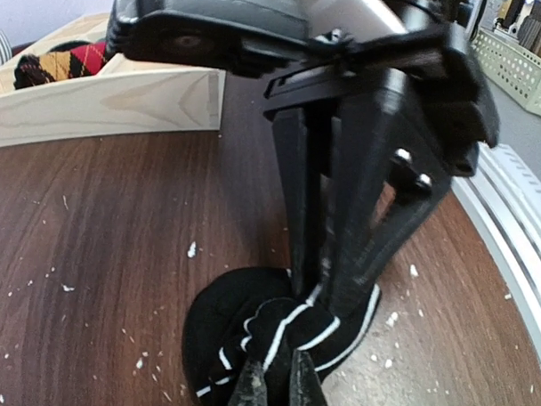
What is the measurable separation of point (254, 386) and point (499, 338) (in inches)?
5.38

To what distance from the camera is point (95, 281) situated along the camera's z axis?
0.414 feet

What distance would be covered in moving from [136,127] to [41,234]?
108mm

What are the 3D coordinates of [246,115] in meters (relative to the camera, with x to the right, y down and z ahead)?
(-0.020, -0.072, 0.240)

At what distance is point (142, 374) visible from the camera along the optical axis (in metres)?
0.100

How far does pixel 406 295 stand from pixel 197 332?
0.101 meters

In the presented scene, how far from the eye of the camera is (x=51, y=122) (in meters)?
0.194

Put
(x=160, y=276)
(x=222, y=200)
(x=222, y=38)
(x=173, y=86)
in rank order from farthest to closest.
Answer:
(x=173, y=86) > (x=222, y=200) > (x=160, y=276) > (x=222, y=38)

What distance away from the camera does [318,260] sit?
12.0 centimetres

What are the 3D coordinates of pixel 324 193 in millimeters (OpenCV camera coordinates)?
(22, -4, 119)

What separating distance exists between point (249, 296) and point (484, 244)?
154mm

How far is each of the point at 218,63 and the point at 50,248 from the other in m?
0.137

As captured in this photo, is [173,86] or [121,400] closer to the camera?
[121,400]

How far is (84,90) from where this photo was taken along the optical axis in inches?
7.12

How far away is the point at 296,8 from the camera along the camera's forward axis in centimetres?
7.0

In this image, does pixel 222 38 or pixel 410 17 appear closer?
pixel 222 38

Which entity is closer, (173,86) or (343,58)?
(343,58)

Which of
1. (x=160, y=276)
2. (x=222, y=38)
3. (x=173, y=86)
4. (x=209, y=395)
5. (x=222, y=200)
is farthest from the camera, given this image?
(x=173, y=86)

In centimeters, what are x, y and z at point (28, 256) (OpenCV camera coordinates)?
(-13.7, 2.9, 13.0)

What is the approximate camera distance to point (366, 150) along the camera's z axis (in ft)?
0.285

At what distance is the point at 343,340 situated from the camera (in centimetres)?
9.9

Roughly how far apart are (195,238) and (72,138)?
0.155 m

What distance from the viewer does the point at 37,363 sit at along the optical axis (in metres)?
0.093
